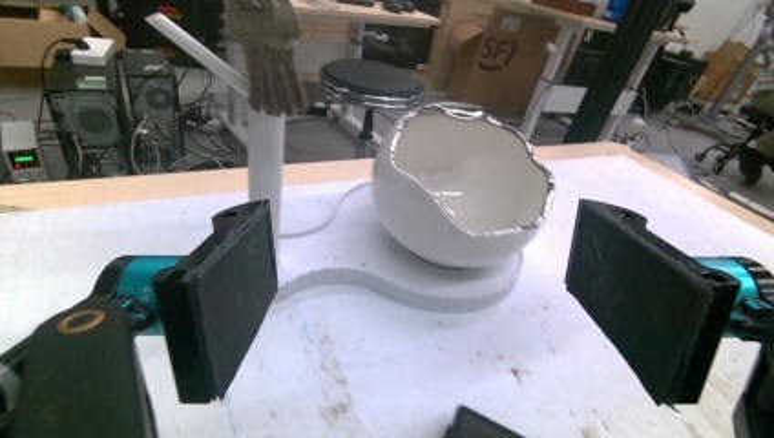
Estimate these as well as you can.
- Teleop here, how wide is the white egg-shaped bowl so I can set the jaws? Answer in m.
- 0.123 m.
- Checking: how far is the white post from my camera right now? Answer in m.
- 0.223 m.
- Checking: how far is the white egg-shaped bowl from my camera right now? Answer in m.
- 0.354 m.
